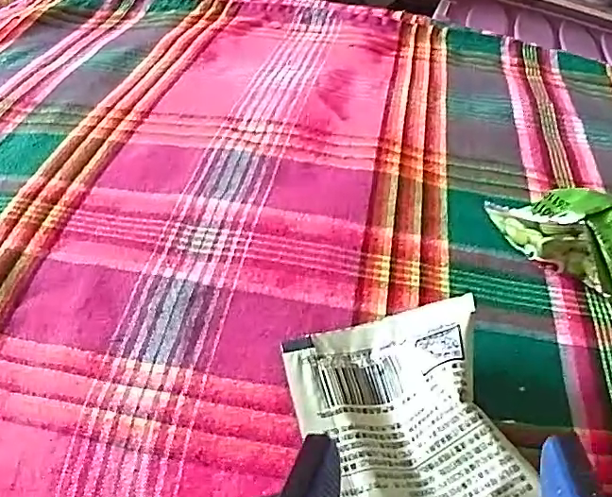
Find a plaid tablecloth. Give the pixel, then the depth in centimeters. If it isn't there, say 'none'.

<67, 310>, 18 centimeters

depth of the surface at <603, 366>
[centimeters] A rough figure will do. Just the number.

17

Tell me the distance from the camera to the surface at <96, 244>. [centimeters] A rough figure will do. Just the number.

20

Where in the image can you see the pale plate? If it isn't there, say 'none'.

none

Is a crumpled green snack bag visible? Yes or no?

Yes

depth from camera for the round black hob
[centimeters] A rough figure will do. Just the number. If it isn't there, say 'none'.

none

